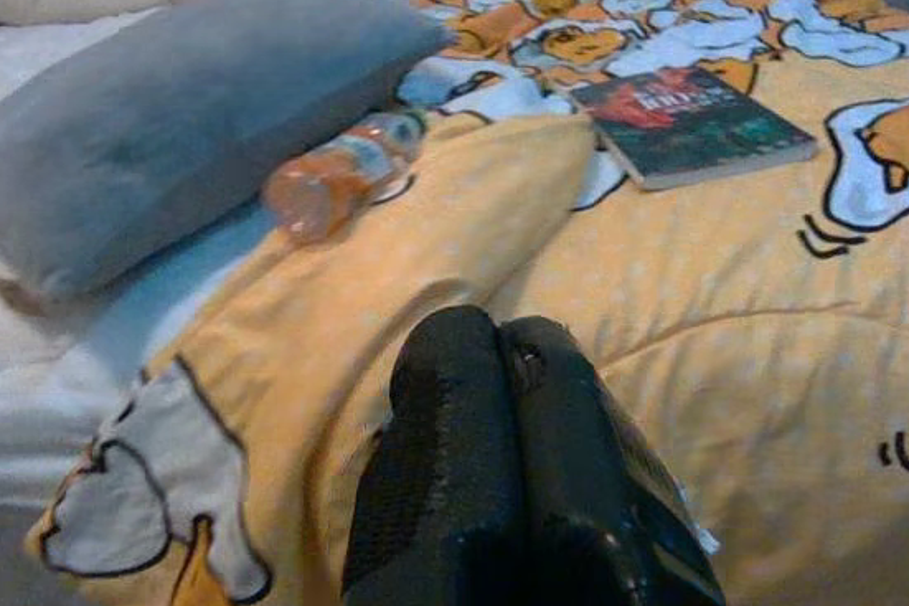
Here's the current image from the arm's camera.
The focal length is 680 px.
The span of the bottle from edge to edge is 52 mm.
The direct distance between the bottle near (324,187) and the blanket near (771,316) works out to 302 mm.
